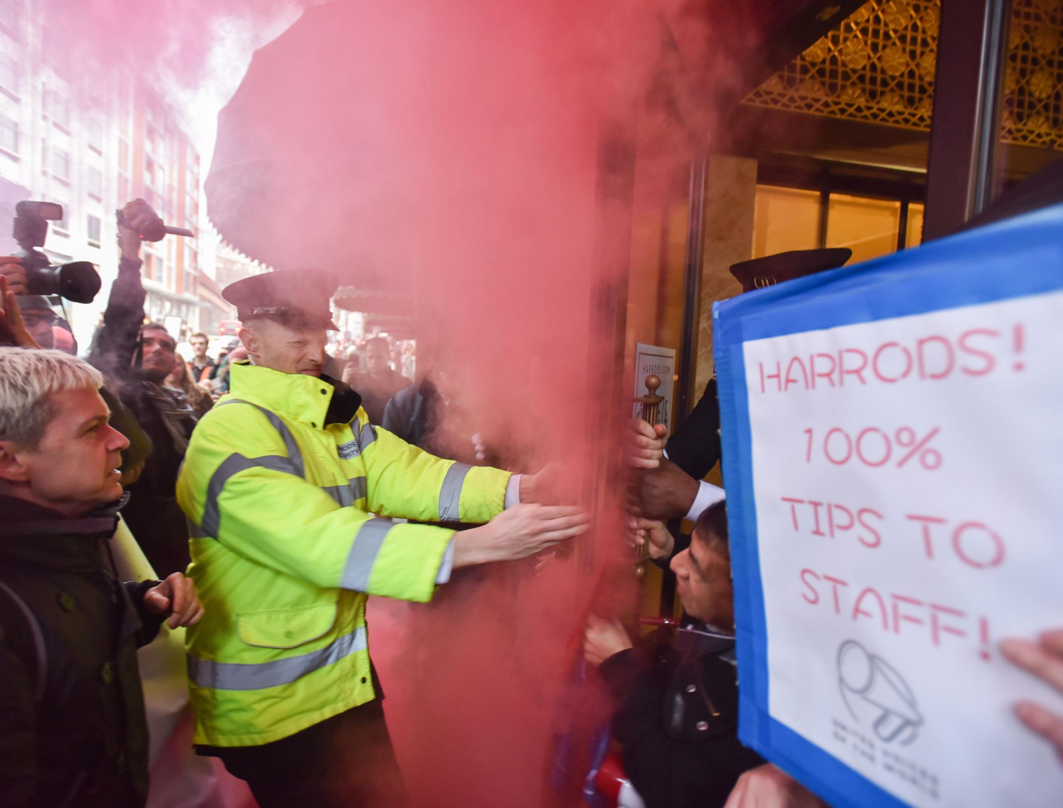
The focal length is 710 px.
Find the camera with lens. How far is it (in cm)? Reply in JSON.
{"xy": [41, 264], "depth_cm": 172.8}
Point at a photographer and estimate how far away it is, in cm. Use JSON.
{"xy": [147, 401], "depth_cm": 226.2}
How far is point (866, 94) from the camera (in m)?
3.209
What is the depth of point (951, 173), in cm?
103.6
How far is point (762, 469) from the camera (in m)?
0.942
